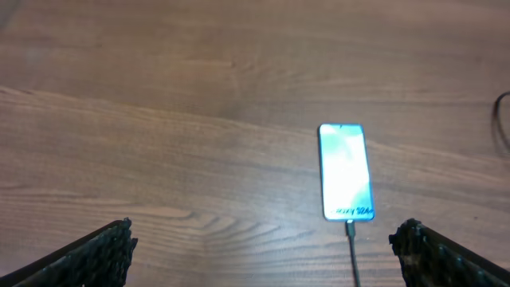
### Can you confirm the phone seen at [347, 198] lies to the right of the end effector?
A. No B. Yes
B

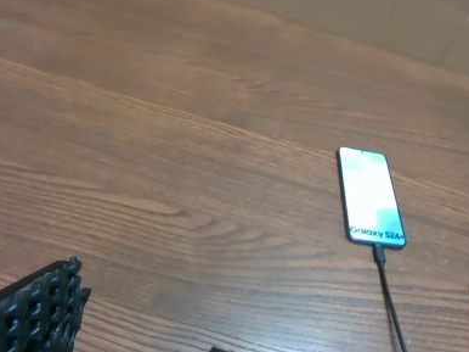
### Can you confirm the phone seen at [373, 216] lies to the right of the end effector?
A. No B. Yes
B

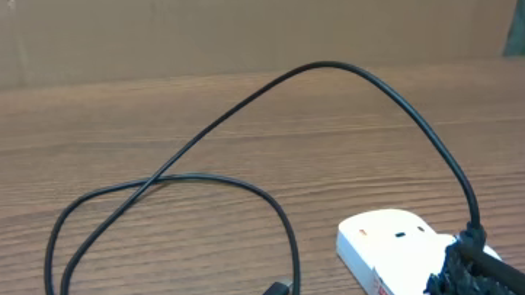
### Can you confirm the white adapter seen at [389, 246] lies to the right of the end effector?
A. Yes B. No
A

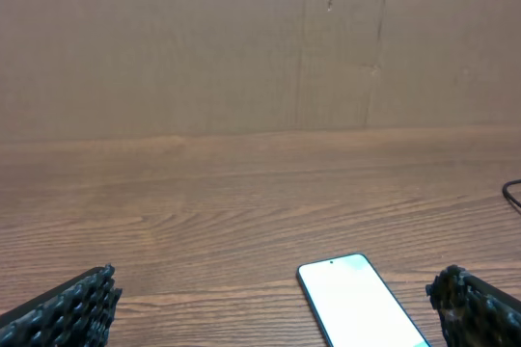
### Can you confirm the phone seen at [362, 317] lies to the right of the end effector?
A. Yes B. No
A

